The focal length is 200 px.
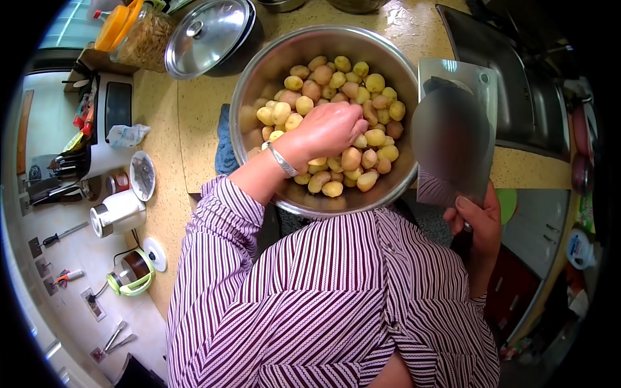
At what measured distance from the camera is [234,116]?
31.7 cm

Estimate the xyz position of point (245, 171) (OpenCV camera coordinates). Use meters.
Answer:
(-0.080, -0.033, 0.259)

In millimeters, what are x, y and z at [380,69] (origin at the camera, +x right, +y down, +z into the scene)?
(142, -240, 304)

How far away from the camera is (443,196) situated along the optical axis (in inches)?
10.49

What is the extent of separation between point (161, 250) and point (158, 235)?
0.061 m

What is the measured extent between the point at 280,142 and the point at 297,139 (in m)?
0.023

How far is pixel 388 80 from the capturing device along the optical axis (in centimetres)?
30.5

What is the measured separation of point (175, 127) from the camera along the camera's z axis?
472mm

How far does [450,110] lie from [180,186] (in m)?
0.708

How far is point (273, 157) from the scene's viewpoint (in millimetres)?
254

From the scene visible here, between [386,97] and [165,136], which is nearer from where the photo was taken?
[386,97]

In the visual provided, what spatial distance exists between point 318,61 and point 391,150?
22.0 cm

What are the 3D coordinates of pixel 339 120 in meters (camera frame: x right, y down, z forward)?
(0.048, -0.106, 0.263)

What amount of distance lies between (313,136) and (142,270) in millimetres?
865

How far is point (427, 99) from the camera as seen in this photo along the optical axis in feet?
1.001

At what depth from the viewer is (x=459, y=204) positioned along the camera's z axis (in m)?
0.202

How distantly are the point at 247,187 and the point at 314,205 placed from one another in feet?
0.555

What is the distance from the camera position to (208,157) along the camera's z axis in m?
0.469

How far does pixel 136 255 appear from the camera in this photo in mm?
623
